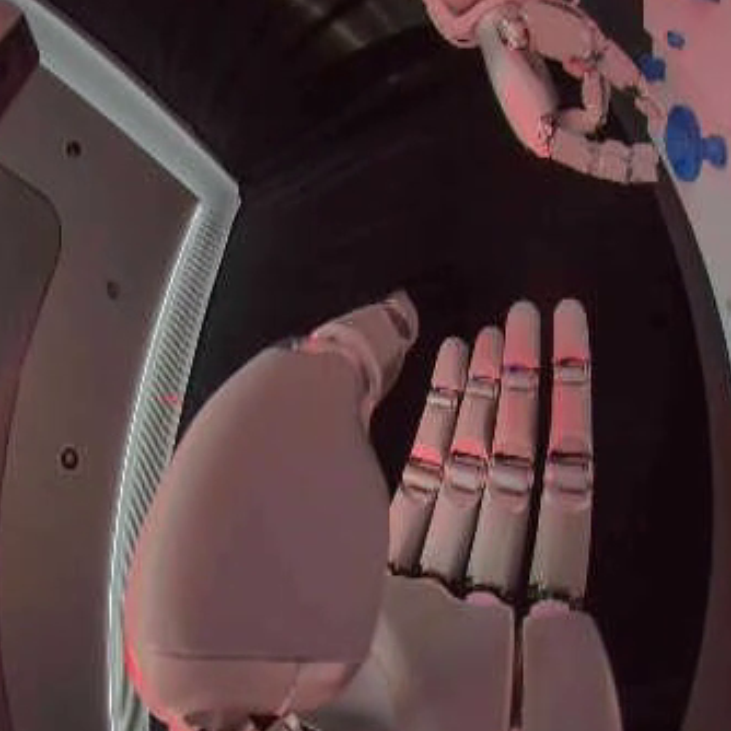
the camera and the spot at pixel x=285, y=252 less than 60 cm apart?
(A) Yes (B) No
(B) No
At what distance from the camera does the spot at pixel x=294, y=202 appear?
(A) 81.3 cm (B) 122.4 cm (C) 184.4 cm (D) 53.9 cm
(B) 122.4 cm
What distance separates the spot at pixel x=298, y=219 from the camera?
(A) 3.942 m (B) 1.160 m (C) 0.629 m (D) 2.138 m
(B) 1.160 m
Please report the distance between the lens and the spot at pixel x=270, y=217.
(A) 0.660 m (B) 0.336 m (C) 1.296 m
(C) 1.296 m
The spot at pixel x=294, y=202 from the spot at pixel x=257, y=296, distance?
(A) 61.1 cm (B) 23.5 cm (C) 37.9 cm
(C) 37.9 cm
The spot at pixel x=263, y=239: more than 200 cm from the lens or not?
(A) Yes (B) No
(B) No
